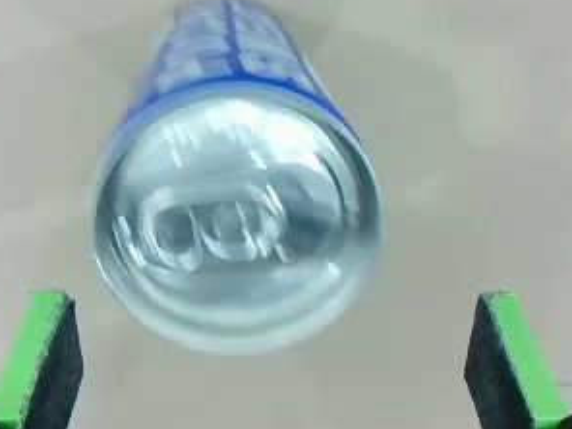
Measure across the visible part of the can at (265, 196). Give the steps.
True span ≈ 5.1 cm
Edge pixels: (120, 123), (375, 253)
Span in pixels = sqrt((375 - 120)^2 + (253 - 123)^2) = 286 px
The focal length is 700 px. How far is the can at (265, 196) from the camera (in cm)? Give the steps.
Distance from the camera = focal length * true span / span in pixels = 700 * 5.1 / 286 = 12.5 cm
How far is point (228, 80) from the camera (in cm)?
11.7
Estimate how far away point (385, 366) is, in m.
0.291
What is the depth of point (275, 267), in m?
0.121
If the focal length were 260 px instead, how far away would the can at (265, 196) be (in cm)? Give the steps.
Distance from the camera = focal length * true span / span in pixels = 260 * 5.1 / 286 = 4.6 cm
